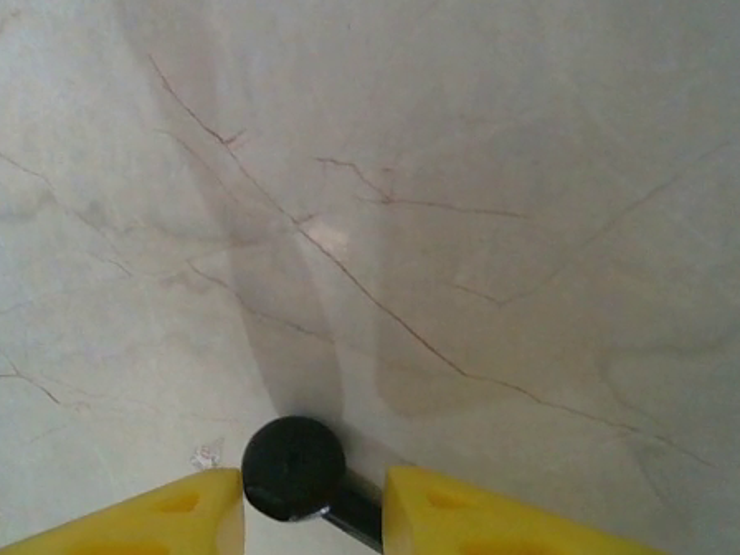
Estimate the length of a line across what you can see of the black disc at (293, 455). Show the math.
True size ≈ 1.5 cm
Edges: (293, 417), (293, 521)
Size in pixels = 521 - 417 = 104 px
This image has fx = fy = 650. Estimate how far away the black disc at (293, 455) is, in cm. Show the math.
Depth = focal length × true size / size in pixels = 650 × 1.5 / 104 = 9.4 cm
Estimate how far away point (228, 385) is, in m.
0.109
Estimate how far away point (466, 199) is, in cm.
7.7
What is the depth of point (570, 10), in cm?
6.5
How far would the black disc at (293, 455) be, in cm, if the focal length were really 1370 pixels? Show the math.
Depth = focal length × true size / size in pixels = 1370 × 1.5 / 104 = 19.8 cm
